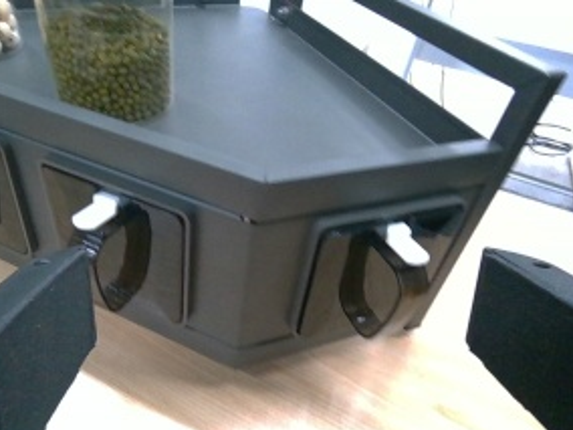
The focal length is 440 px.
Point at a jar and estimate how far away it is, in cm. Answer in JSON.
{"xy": [107, 37], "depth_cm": 19.8}
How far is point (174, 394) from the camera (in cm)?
26.2
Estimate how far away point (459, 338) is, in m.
0.307
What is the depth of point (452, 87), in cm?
204.1
